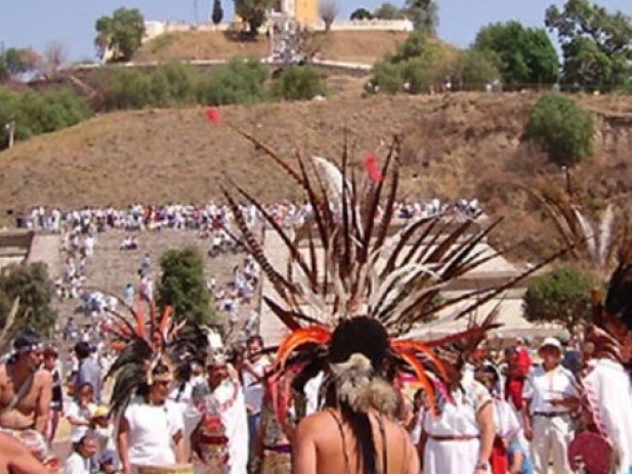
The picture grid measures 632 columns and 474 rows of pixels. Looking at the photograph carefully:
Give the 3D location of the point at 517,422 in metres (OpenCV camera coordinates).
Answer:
(1.42, 1.30, 11.17)

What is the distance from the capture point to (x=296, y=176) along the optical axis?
21.7ft

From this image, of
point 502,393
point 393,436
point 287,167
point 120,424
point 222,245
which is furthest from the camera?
point 222,245

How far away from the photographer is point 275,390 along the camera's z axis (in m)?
7.68

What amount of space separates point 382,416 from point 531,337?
118ft

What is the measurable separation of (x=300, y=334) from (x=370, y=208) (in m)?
0.67

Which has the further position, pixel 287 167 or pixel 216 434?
pixel 216 434

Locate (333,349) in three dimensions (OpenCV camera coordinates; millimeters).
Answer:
(63, 409, 5789)

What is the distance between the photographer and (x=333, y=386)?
5.70m

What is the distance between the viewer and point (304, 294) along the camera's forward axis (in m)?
6.67

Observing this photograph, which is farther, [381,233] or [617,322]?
[617,322]

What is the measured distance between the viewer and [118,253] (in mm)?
56826

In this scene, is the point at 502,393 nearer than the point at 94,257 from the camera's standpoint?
Yes

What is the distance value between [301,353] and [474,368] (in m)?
3.73

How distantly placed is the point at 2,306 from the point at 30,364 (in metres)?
36.0

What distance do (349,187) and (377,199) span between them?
279 millimetres

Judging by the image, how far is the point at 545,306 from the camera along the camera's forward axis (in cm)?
4261

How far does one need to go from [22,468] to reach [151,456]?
4861mm

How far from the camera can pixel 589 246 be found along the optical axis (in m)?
8.06

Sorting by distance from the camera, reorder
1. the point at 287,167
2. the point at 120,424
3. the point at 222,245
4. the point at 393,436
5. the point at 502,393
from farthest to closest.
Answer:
the point at 222,245 > the point at 502,393 > the point at 120,424 > the point at 287,167 > the point at 393,436

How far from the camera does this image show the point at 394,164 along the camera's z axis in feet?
22.6

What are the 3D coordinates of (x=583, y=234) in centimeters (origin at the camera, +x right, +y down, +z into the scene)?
(131, -1, 777)

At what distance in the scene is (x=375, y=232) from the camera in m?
7.34
